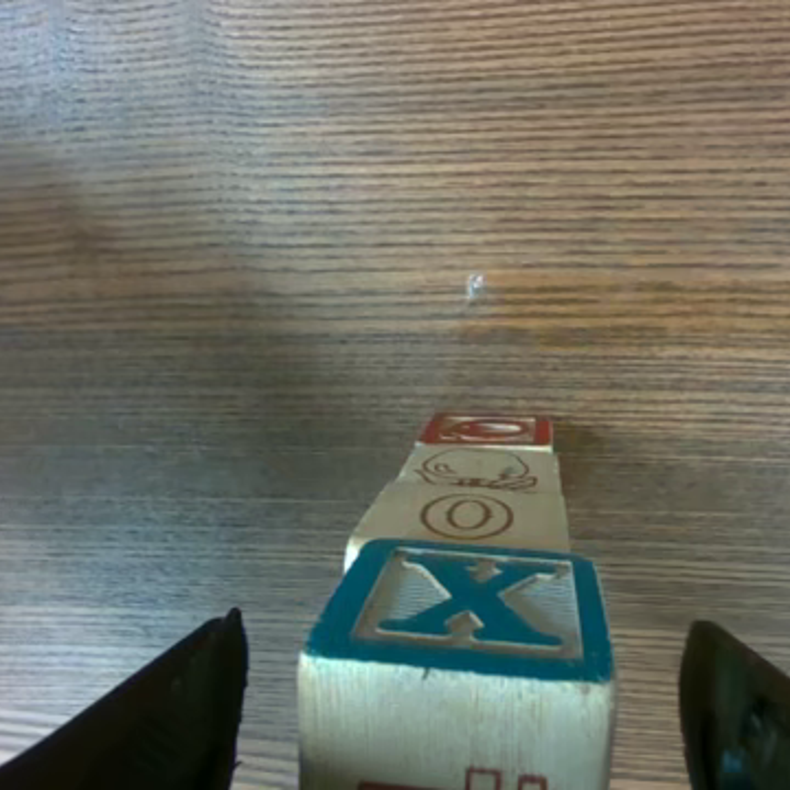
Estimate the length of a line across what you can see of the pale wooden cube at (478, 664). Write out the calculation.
Actual size: about 2.9 cm
Edge pixels: (299, 664), (611, 664)
Size in pixels = 611 - 299 = 312 px
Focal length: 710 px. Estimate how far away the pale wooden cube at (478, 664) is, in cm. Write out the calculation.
Distance from the camera = focal length * actual size / size in pixels = 710 * 2.9 / 312 = 6.6 cm
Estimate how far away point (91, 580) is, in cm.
20.5
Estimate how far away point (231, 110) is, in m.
0.17
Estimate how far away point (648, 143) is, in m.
0.17
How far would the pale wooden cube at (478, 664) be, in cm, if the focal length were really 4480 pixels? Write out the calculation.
Distance from the camera = focal length * actual size / size in pixels = 4480 * 2.9 / 312 = 41.6 cm
